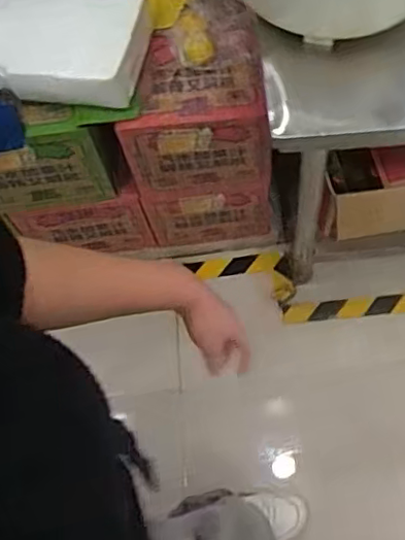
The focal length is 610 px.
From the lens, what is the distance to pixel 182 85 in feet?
3.394

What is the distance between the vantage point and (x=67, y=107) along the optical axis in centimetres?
101.6

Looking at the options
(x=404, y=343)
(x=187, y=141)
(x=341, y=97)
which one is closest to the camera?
(x=341, y=97)

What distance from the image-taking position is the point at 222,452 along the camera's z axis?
136.2cm

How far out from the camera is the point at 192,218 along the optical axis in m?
1.330

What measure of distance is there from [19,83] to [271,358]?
813 mm

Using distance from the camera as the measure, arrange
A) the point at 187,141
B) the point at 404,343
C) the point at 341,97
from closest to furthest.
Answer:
1. the point at 341,97
2. the point at 187,141
3. the point at 404,343

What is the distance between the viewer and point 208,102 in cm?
102.1

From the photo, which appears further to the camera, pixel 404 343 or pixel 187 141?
pixel 404 343

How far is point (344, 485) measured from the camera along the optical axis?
1.304 meters

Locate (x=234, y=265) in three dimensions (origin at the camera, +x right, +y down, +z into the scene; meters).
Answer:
(0.078, -0.015, 1.479)

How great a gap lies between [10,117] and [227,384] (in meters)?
0.745

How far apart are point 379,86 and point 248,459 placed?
0.833 m

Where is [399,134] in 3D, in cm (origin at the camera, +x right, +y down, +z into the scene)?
(26.7, -18.2, 78.6)

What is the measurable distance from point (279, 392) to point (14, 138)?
0.791 metres

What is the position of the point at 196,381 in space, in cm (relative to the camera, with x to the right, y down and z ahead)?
(-0.9, 23.8, 141.8)

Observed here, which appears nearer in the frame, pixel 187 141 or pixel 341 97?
pixel 341 97

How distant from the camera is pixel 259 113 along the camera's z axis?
991 millimetres

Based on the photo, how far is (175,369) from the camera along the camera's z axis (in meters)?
1.406

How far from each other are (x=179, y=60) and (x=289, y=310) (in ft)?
2.203

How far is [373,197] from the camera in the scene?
3.826 ft

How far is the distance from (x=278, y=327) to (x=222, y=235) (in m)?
0.252
